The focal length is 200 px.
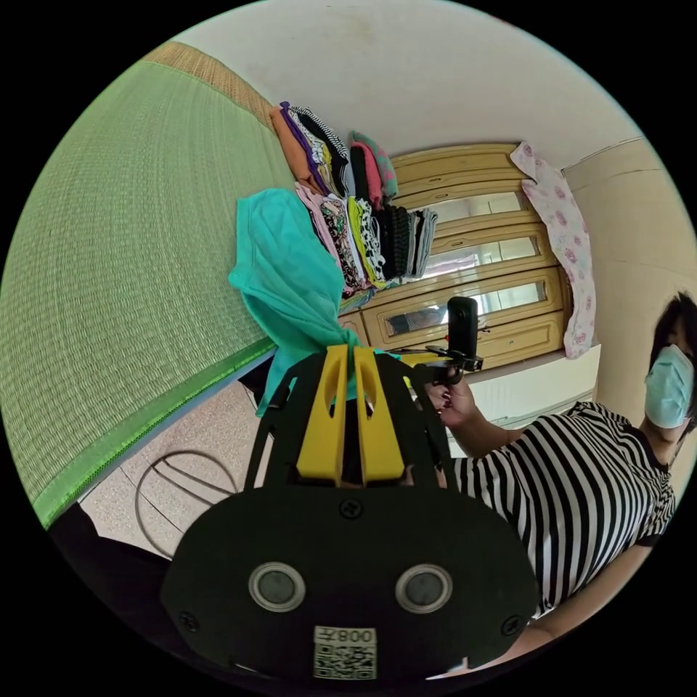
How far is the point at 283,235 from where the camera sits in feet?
1.595

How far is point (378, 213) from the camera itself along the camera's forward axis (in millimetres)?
1233

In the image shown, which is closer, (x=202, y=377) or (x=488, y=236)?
(x=202, y=377)

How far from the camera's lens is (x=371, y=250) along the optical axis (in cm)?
81.4

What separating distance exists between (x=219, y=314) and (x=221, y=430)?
853mm

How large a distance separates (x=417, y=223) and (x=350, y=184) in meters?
0.536

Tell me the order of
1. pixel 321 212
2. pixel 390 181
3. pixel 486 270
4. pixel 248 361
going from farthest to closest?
1. pixel 486 270
2. pixel 390 181
3. pixel 321 212
4. pixel 248 361

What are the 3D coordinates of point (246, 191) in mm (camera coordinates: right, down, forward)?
(-257, -400, 364)

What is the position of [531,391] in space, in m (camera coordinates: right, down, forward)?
(1.976, 0.407, 1.701)

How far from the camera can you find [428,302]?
69.35 inches

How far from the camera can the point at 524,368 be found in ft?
5.444

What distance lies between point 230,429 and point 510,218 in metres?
2.775

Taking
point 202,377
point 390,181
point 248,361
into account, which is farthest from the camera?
point 390,181

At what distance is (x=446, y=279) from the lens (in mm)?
1658

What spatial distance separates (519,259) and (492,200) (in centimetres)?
62.4

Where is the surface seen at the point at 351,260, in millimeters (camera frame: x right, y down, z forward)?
(-1, -396, 805)

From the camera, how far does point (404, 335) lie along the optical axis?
1.902 metres

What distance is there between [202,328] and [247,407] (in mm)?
961

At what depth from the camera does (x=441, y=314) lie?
1.780 meters

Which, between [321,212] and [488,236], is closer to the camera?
[321,212]

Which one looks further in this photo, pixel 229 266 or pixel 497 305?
pixel 497 305

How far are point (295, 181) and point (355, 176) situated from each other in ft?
2.222

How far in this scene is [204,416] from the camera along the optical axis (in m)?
0.783
